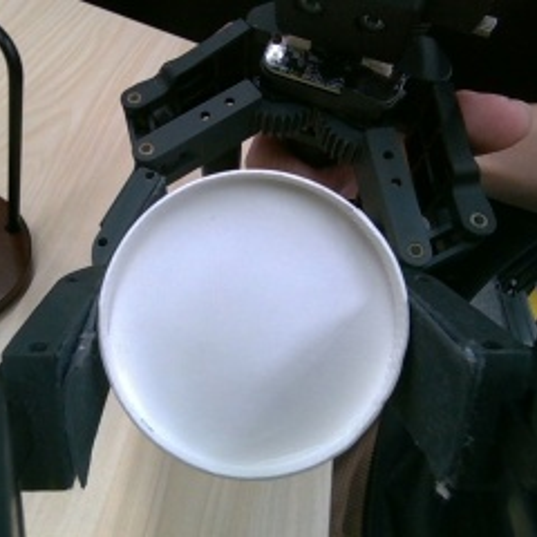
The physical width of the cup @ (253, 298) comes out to 2 in.
